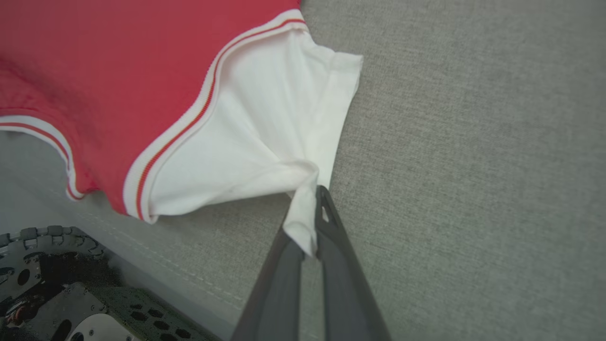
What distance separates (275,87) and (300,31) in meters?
0.044

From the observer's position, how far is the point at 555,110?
11.7 cm

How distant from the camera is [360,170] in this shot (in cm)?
12.1

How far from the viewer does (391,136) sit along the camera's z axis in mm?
126

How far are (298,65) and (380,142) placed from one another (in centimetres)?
7.1

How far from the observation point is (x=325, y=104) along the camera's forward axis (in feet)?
0.457

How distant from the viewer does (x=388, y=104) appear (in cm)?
13.2

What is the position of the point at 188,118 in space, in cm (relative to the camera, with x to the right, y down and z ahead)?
(-7.5, -3.4, 15.1)

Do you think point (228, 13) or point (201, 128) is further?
point (228, 13)

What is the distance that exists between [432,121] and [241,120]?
11.0 centimetres

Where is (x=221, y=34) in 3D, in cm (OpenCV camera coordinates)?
(-5.8, -9.8, 16.5)

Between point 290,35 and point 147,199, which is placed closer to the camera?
point 147,199

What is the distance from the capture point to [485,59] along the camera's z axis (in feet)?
0.420

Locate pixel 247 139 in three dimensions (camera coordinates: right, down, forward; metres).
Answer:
(-0.033, -0.019, 0.139)

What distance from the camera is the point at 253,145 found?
0.137m

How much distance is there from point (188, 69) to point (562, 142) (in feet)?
0.755

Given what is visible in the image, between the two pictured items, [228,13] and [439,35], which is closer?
[439,35]

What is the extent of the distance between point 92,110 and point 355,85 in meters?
0.190

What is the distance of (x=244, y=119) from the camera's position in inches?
5.67

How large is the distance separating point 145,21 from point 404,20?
0.198 meters

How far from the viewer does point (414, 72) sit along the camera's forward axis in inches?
5.25
